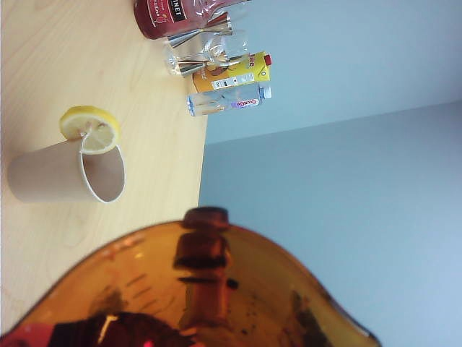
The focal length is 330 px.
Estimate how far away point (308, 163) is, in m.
2.440
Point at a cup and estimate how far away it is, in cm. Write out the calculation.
Pixel: (56, 173)
Edges: (66, 200), (67, 140)
Span in the image = sqrt((67 - 66)**2 + (200 - 140)**2) = 60 px
Real span ~ 6.0 cm
Distance from the camera = focal length * real span / span in the image = 330 * 6.0 / 60 = 33.0 cm
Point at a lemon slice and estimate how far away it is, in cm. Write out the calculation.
Pixel: (92, 123)
Edges: (69, 110), (114, 147)
Span in the image = sqrt((114 - 69)**2 + (147 - 110)**2) = 58 px
Real span ~ 5.5 cm
Distance from the camera = focal length * real span / span in the image = 330 * 5.5 / 58 = 31.3 cm
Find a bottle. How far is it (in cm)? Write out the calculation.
Pixel: (246, 95)
Edges: (187, 106), (270, 91)
Span in the image = sqrt((270 - 187)**2 + (106 - 91)**2) = 84 px
Real span ~ 24.0 cm
Distance from the camera = focal length * real span / span in the image = 330 * 24.0 / 84 = 94.3 cm
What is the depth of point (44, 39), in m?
0.413
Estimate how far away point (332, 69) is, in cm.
226.7
